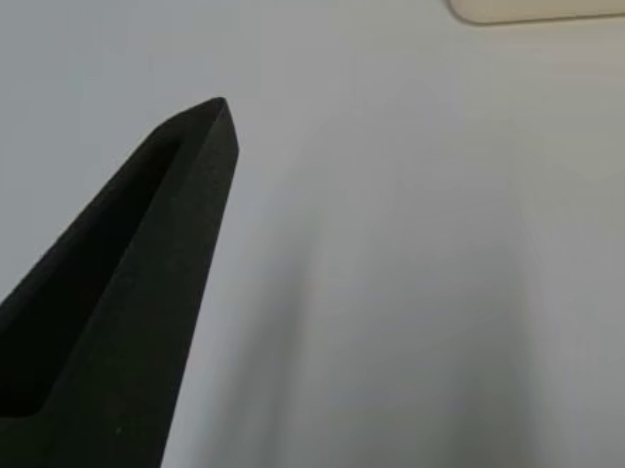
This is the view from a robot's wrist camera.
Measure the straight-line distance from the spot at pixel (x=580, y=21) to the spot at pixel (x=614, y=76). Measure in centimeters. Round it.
3
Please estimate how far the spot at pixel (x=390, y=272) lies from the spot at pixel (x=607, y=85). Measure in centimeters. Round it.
10
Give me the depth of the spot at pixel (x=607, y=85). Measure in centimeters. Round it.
28
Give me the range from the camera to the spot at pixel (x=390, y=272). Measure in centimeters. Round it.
25
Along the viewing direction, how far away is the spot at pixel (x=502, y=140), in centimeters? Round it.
27
